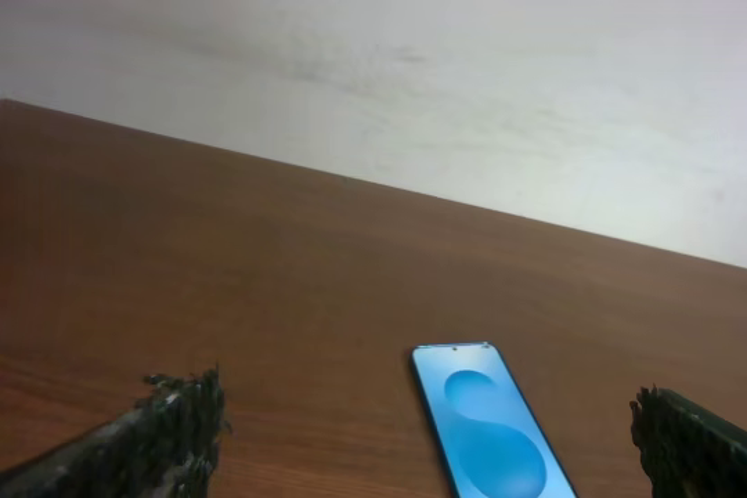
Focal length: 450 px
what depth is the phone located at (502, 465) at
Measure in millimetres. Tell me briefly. Roughly 280mm.
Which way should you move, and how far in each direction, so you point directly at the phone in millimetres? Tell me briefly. Shift 41mm to the right and 172mm down.
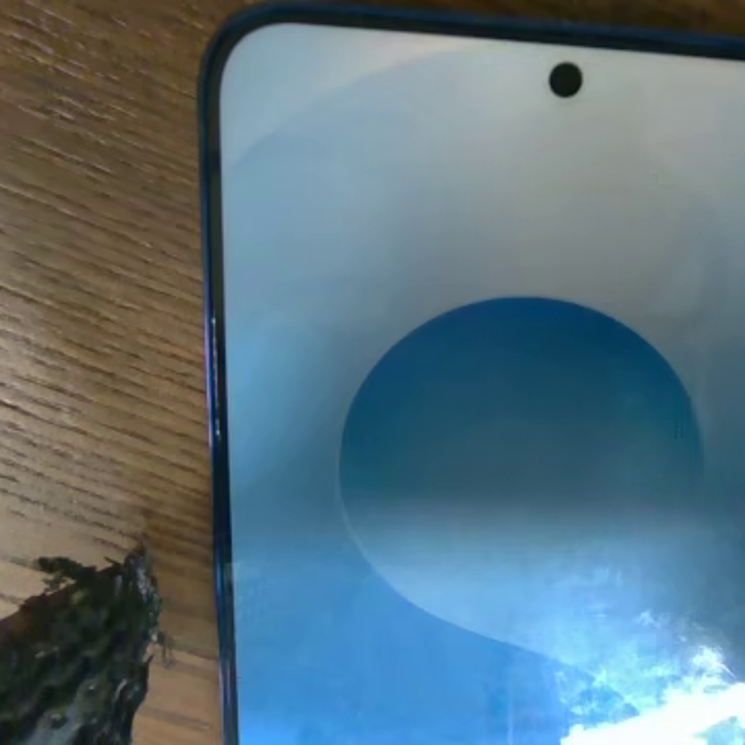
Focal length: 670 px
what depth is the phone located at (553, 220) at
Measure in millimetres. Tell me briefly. Roughly 75mm.
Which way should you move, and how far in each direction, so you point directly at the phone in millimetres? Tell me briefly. Shift 10mm to the right and 55mm up.
